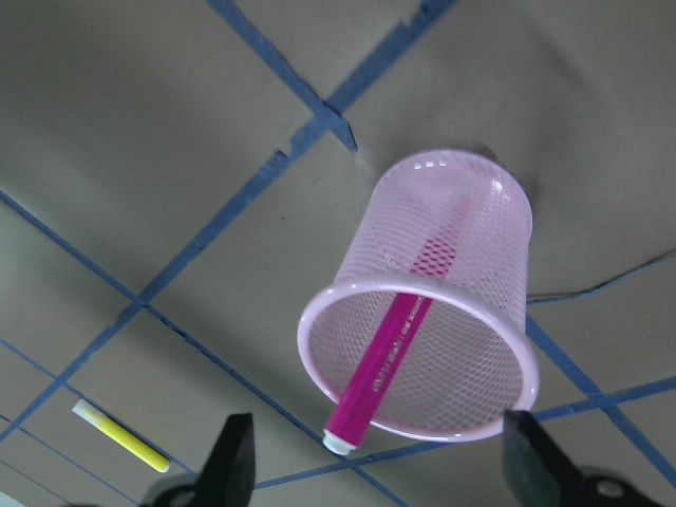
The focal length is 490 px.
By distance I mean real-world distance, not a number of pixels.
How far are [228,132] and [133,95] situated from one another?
0.06 m

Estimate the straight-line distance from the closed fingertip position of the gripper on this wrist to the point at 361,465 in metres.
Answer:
0.32

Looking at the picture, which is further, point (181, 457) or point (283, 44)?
point (181, 457)

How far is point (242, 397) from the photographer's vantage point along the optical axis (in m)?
0.44

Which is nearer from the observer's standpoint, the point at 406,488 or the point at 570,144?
the point at 570,144

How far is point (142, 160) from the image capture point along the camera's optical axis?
29.3 centimetres

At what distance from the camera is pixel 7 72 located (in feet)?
0.93

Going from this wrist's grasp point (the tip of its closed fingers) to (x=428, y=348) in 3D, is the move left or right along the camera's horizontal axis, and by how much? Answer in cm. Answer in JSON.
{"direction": "right", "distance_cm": 3.1}

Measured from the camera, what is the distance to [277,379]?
0.40 m

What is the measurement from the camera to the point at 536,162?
0.719 feet

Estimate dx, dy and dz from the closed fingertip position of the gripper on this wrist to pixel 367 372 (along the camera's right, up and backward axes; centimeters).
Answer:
(-0.1, 1.0, -3.5)

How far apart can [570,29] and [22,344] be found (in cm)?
56.6

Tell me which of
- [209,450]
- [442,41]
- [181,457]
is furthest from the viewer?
[181,457]

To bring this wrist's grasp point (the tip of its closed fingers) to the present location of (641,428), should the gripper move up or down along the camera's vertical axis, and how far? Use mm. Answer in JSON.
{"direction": "down", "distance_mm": 52}

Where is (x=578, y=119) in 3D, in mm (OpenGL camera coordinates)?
(98, 55, -203)

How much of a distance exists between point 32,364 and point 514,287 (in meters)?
0.55

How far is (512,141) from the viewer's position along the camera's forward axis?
21.7 cm

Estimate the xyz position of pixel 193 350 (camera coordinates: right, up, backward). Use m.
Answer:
(-0.123, -0.081, -0.414)

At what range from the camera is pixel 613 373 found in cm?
28.5

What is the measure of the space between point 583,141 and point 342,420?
15.2 centimetres

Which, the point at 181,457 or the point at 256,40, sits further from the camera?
the point at 181,457

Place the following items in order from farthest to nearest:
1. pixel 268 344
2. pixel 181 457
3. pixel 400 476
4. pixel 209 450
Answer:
pixel 181 457 > pixel 209 450 > pixel 400 476 > pixel 268 344

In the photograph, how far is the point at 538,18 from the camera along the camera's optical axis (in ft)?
0.60

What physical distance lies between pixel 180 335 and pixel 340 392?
0.770 feet

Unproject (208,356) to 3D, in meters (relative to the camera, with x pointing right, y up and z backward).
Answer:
(-0.111, -0.087, -0.415)

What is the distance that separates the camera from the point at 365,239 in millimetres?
197
